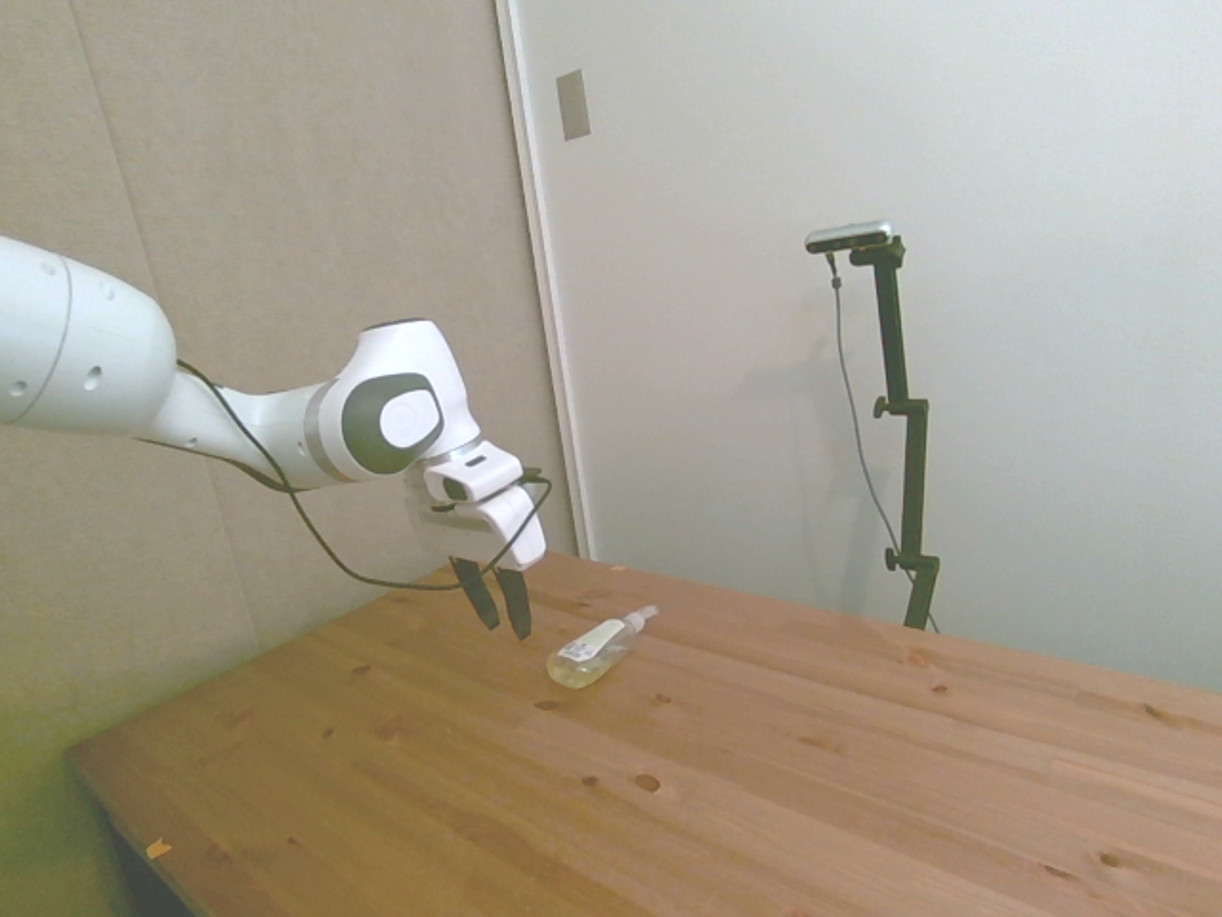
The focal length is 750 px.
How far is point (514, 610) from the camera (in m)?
0.788
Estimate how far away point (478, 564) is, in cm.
82.9
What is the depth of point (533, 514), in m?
0.728
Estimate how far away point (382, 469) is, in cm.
64.9
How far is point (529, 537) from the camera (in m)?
0.722
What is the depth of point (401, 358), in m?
0.688
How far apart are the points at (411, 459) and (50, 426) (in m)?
0.265
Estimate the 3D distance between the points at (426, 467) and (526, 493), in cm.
10.0
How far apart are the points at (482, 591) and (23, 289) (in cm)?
51.3
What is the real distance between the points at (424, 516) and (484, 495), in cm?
15.3
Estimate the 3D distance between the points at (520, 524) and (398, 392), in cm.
16.8
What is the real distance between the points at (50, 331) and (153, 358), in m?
0.060
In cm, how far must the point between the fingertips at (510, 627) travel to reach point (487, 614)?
3.1
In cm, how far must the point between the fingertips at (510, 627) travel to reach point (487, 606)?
3.5
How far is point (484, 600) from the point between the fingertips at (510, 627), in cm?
4.2
